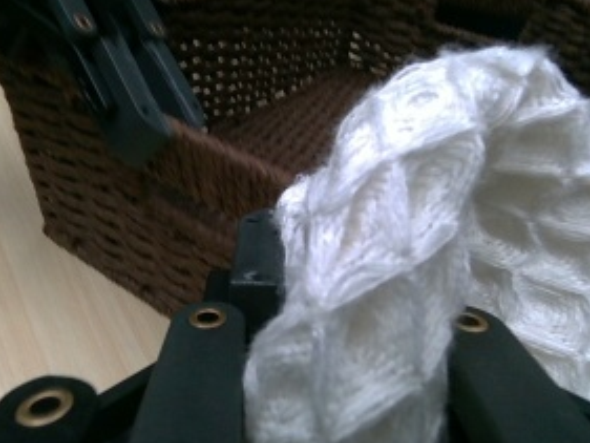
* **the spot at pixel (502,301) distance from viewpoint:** 98 mm
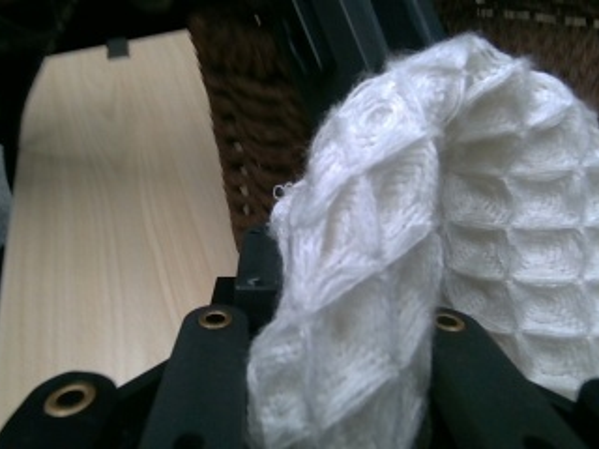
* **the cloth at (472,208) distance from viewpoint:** 94 mm
